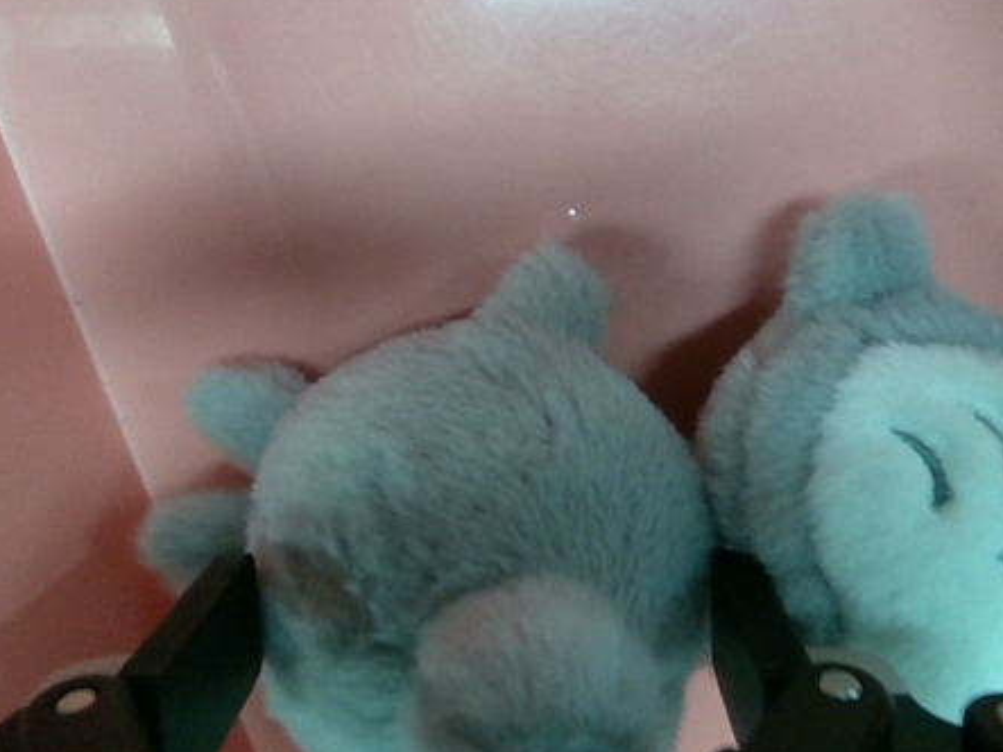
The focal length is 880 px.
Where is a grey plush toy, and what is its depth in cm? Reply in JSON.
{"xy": [474, 526], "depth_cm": 12.9}
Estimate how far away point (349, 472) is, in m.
0.136
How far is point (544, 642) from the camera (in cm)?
11.5
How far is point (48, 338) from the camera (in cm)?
18.4
